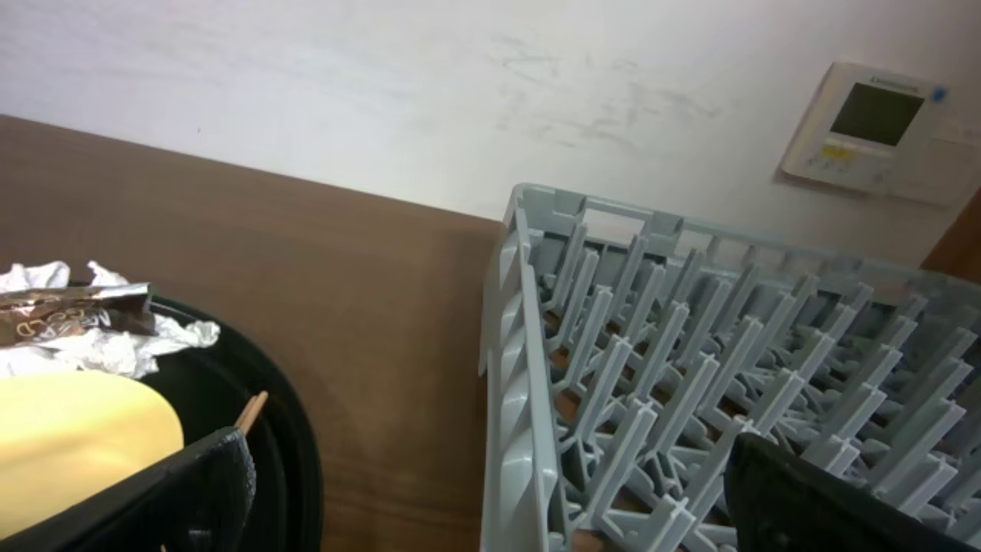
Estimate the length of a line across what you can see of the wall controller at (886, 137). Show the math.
Actual span ≈ 13.0 cm
Edge pixels: (874, 193), (901, 75)
Span in pixels = sqrt((901 - 874)^2 + (193 - 75)^2) = 121 px
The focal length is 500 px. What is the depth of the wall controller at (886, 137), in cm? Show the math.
Distance = focal length * actual span / span in pixels = 500 * 13.0 / 121 = 53.7 cm
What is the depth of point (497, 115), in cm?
56.4
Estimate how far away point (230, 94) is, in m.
0.563
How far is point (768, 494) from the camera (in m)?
0.081
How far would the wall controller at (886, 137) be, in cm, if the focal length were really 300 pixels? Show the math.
Distance = focal length * actual span / span in pixels = 300 * 13.0 / 121 = 32.2 cm
